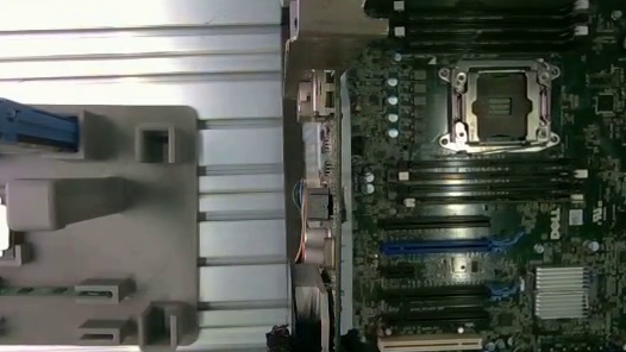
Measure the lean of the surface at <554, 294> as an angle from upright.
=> ~87 degrees.
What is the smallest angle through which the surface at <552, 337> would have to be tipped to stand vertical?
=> ~88 degrees.
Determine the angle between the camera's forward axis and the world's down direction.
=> ~3 degrees.
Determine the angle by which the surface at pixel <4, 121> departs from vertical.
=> ~4 degrees.
